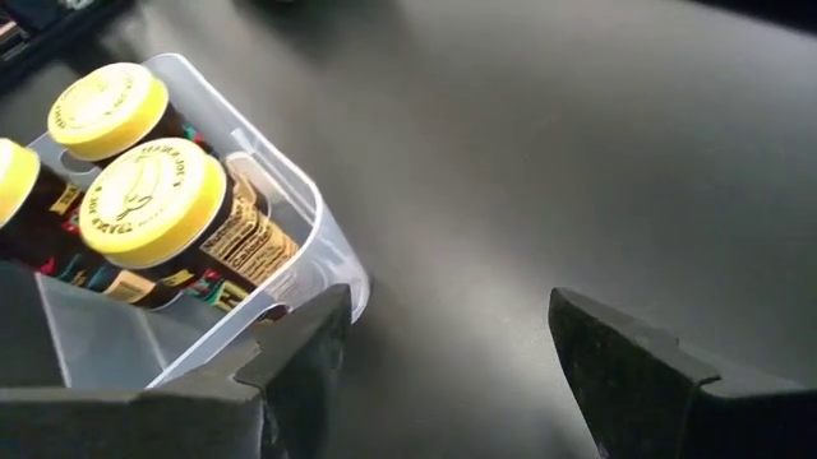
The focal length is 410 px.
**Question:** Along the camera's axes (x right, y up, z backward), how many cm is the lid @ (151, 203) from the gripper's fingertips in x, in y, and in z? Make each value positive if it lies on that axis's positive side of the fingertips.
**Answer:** [-10.0, 2.8, -3.1]

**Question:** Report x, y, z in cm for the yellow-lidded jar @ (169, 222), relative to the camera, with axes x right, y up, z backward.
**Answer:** [-8.2, 0.3, -13.8]

